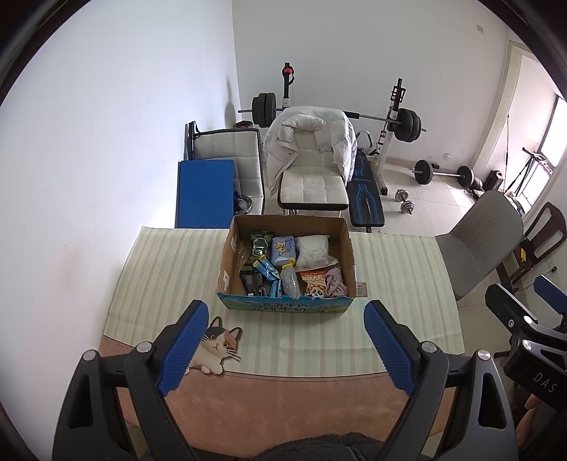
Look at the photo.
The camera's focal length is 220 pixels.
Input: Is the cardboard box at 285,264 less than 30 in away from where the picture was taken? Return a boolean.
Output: true
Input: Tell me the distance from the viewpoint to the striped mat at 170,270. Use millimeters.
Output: 632 mm
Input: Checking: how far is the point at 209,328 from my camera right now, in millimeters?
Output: 528 mm
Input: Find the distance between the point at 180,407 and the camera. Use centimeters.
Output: 38.2 cm
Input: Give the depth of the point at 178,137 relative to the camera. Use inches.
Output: 36.1 in
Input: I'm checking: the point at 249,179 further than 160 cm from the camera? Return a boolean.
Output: false
